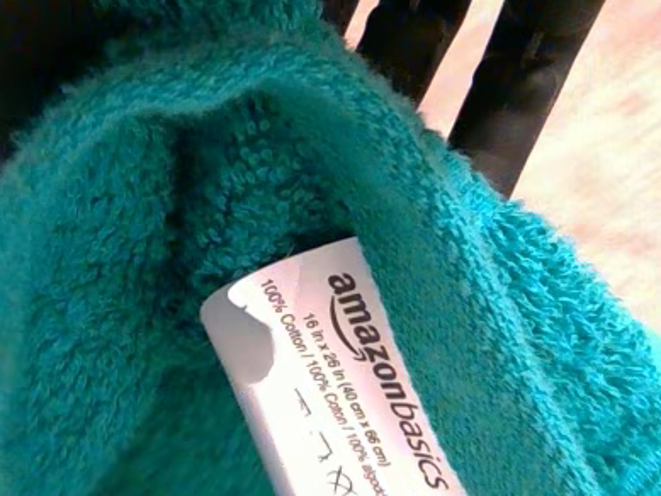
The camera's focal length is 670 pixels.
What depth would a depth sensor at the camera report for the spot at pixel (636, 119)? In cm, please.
55.5 cm
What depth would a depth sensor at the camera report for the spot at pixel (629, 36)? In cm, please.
55.2 cm
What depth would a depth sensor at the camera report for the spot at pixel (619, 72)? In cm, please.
55.7 cm
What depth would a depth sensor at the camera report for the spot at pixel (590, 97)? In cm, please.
56.5 cm
